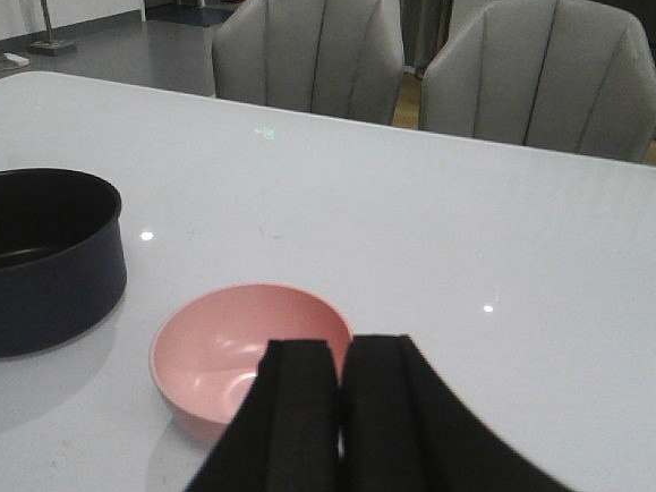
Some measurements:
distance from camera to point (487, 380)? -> ~438 millimeters
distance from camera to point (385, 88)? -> ~1279 millimeters
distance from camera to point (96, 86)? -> ~1005 millimeters
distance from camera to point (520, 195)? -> ~717 millimeters
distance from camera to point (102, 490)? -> ~343 millimeters
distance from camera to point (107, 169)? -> ~720 millimeters
